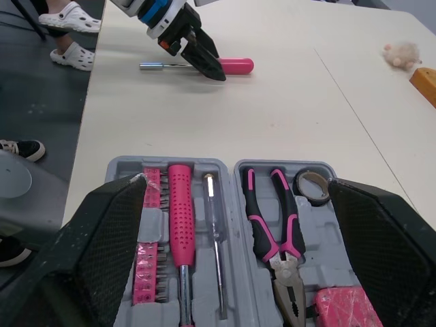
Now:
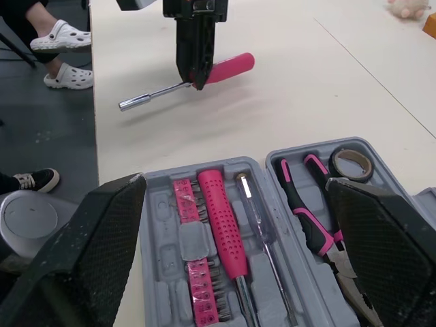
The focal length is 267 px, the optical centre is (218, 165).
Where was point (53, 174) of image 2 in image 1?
[39, 147]
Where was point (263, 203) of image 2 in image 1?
[223, 204]
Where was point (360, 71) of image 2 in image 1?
[344, 105]
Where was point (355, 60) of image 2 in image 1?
[341, 94]
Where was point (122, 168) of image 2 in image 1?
[101, 148]
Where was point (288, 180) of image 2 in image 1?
[250, 189]
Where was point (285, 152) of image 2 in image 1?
[254, 163]
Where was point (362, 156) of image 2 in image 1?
[325, 181]
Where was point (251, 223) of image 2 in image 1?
[207, 219]
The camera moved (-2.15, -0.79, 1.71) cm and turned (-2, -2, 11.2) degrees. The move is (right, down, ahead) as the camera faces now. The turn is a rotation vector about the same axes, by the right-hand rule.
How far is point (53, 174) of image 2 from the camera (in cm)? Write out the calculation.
In image 1: (39, 147)
Lens distortion: small
With the camera's turn undone = (39, 147) rotated by (2, 2, -11.2) degrees = (51, 172)
Disparity in x = 51 − 53 = -2 px, too small to triangulate
Estimated depth ≈ 105.9 cm
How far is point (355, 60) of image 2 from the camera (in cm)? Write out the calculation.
In image 1: (341, 94)
Lens distortion: small
With the camera's turn undone = (341, 94) rotated by (2, 2, -11.2) degrees = (336, 59)
Disparity in x = 336 − 355 = -19 px
Pixels from centre = 336 − 218 = 118 px
Depth = (focal length × move right − pixels from centre × move ahead) / disparity = (267 × (-2.15) − 118 × 1.71) / (-19) = (-574.05 − 201.78) / (-19) = -775.83 / (-19) = 40.8 cm
